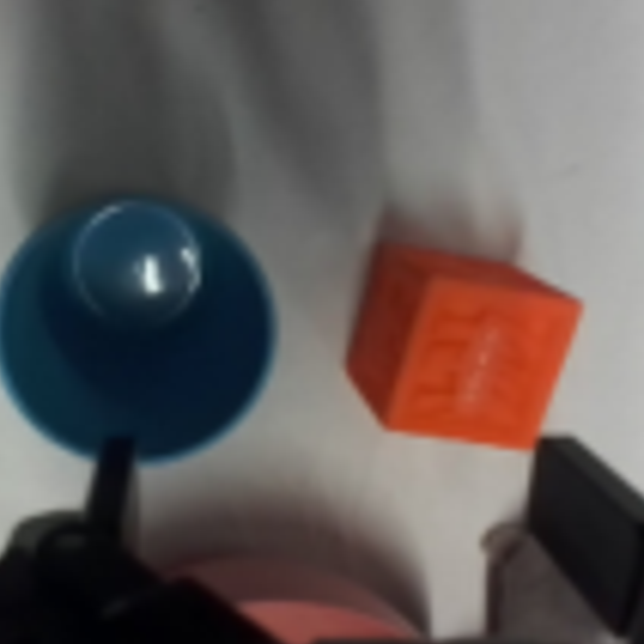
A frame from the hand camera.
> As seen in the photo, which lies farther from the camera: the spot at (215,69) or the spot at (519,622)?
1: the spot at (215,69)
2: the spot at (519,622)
2: the spot at (519,622)
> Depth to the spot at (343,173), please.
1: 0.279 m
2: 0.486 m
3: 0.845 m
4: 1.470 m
1: 0.279 m
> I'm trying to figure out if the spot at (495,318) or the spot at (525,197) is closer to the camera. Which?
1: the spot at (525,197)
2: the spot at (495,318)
2: the spot at (495,318)
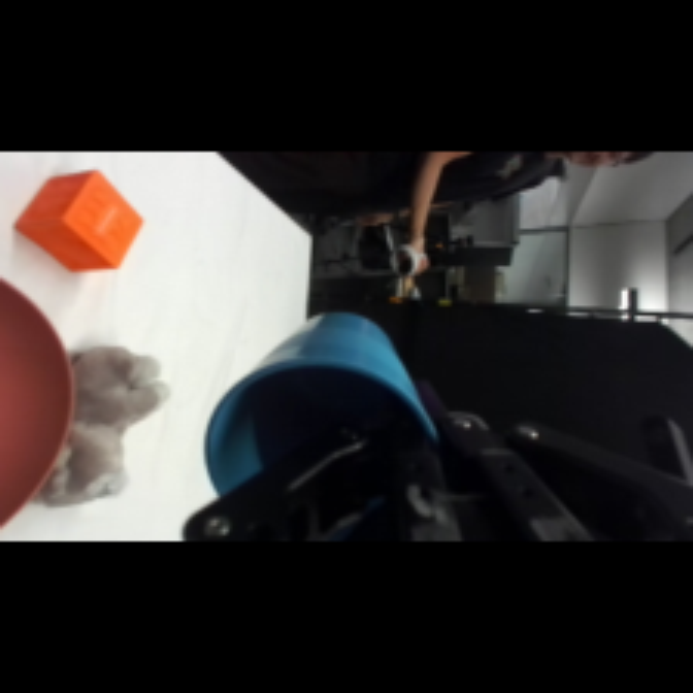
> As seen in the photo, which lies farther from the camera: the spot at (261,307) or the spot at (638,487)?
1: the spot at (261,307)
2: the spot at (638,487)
1: the spot at (261,307)
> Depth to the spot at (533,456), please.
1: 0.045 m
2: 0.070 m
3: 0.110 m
3: 0.110 m
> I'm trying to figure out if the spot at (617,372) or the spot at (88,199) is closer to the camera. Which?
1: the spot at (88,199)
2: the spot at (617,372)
1: the spot at (88,199)
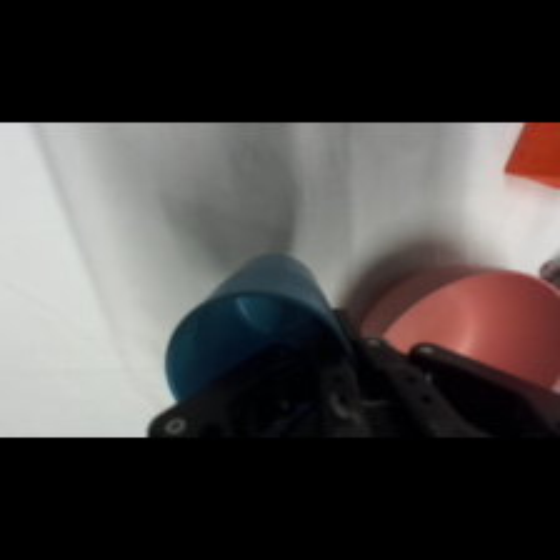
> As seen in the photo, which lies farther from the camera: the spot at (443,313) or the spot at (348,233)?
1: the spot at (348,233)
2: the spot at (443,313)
2: the spot at (443,313)
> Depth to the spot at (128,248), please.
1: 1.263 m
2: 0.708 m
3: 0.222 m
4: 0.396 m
3: 0.222 m
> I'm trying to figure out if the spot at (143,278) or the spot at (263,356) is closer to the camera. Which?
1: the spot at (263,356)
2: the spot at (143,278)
1: the spot at (263,356)
